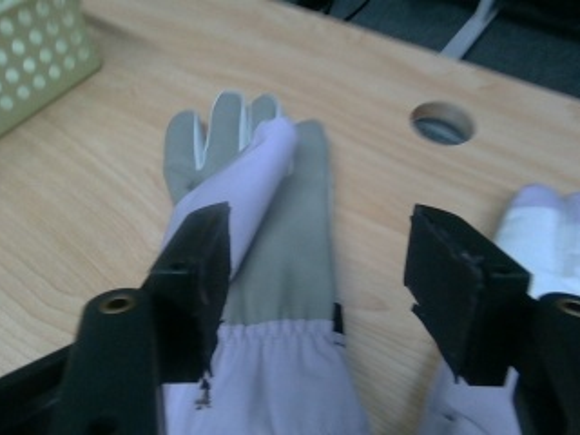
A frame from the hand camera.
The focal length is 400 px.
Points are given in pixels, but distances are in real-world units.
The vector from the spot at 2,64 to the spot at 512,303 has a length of 0.34 m.
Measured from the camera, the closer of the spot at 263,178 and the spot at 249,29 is the spot at 263,178.
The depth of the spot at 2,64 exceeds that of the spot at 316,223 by 0.04 m.
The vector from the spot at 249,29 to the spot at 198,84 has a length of 0.09 m.
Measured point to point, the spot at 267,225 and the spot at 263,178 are 0.03 m apart.
